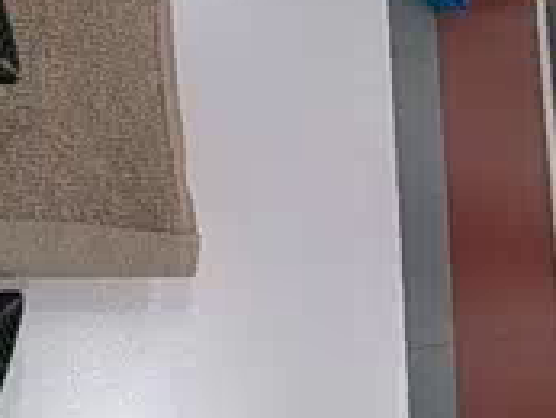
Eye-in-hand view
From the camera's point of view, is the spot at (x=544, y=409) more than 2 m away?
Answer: yes
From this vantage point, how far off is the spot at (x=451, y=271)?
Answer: Close to 2.10 m.
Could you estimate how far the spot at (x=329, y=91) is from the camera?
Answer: 0.34 m.
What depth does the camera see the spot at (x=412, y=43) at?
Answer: 2.07 m.
